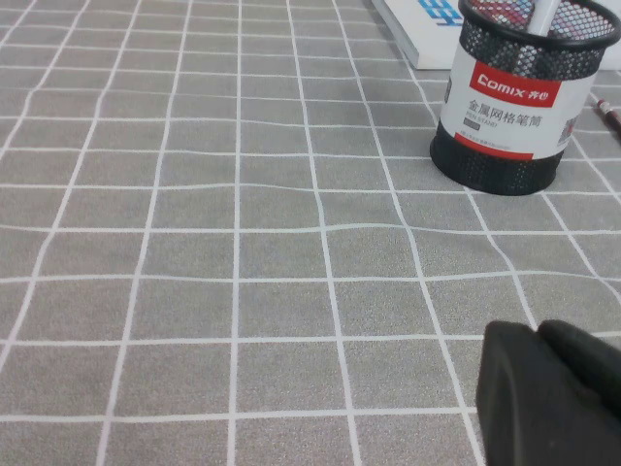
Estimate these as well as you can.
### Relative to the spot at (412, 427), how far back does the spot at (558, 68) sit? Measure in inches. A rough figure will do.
~3 inches

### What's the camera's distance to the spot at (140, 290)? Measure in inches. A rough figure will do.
~11 inches

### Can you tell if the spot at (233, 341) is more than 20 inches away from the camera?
No

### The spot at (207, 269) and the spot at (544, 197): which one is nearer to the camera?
The spot at (207, 269)

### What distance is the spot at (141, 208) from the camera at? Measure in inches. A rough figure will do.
~13 inches

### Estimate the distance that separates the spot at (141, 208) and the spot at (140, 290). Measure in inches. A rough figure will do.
~3 inches

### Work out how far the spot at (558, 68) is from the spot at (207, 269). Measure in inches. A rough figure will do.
~8 inches

